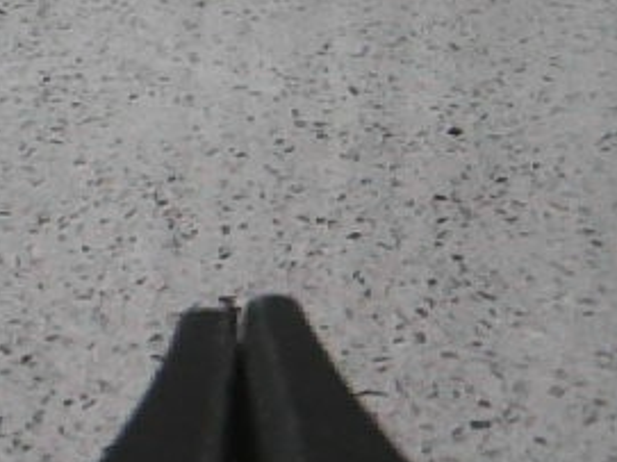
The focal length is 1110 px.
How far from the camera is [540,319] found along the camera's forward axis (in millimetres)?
206

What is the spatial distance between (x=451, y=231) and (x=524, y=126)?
4.2 cm

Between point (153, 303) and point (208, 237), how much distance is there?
0.067ft

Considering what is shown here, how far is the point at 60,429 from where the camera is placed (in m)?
0.184

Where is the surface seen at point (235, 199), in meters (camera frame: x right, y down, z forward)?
(-0.015, -0.006, 0.229)

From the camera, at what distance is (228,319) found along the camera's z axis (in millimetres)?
110

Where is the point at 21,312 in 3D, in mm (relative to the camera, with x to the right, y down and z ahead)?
(-52, 15, 203)

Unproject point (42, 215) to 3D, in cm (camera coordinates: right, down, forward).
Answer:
(-5.4, -0.3, 22.4)

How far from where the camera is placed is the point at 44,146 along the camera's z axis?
9.50 inches

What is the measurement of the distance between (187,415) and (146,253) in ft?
0.416

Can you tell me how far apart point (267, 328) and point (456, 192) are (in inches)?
5.21

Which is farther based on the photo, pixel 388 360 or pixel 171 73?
pixel 171 73

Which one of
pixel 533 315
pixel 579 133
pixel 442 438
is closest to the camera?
pixel 442 438

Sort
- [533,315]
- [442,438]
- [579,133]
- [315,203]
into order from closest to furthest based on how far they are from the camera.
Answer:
[442,438], [533,315], [315,203], [579,133]

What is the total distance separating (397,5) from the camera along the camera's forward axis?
0.294m

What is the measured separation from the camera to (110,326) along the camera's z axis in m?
0.201

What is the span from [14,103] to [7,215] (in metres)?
0.041

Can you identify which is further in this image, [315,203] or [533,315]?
[315,203]

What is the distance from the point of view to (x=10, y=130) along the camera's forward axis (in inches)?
9.66

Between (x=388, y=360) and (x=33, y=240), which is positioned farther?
(x=33, y=240)

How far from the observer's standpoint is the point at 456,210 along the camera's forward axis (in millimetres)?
229

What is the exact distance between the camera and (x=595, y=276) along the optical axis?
21.5 cm

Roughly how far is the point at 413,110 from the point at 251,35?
0.167 ft
